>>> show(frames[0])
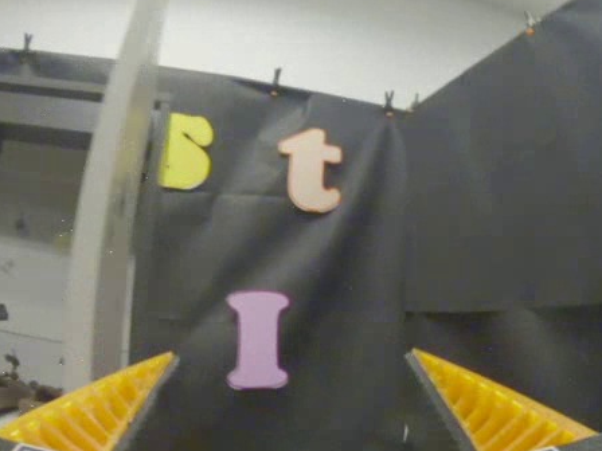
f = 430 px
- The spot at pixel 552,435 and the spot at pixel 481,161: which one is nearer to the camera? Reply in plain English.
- The closer one is the spot at pixel 552,435.
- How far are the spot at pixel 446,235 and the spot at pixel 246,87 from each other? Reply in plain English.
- Around 75 centimeters.
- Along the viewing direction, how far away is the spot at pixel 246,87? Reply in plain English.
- It's roughly 122 centimeters from the lens.
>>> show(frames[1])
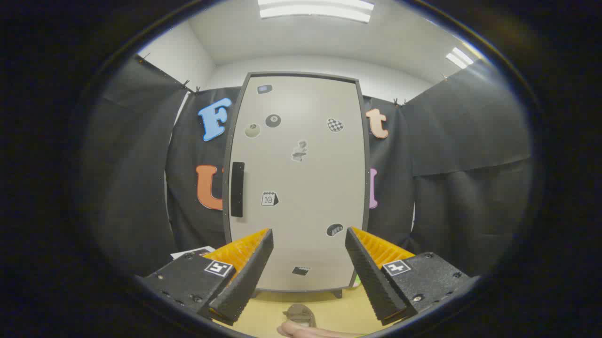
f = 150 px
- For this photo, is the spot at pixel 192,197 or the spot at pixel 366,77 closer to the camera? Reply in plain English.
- Going with the spot at pixel 192,197.
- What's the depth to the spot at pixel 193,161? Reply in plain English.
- Its depth is about 92 centimeters.
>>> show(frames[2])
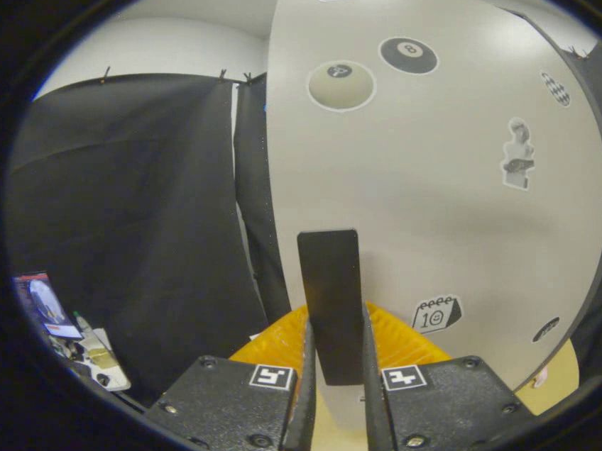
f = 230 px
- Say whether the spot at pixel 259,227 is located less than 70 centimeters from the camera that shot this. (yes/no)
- no
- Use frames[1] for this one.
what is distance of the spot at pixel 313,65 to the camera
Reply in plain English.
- 160 centimeters or so.
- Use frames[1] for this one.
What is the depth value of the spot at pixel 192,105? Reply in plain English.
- The camera is 95 centimeters from the spot at pixel 192,105.
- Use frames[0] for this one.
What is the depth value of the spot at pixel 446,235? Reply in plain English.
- 108 centimeters from the camera.
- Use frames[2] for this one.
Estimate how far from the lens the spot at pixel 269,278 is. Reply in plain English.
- 120 centimeters from the camera.
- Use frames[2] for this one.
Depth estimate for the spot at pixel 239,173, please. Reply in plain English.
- It's about 113 centimeters away.
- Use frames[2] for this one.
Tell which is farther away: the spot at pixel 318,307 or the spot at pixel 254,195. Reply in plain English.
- The farther one is the spot at pixel 254,195.
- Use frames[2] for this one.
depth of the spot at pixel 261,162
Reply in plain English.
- The camera is 107 centimeters from the spot at pixel 261,162.
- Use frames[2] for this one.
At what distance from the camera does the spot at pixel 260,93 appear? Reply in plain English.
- 99 centimeters.
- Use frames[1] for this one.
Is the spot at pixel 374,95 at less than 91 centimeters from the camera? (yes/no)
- no
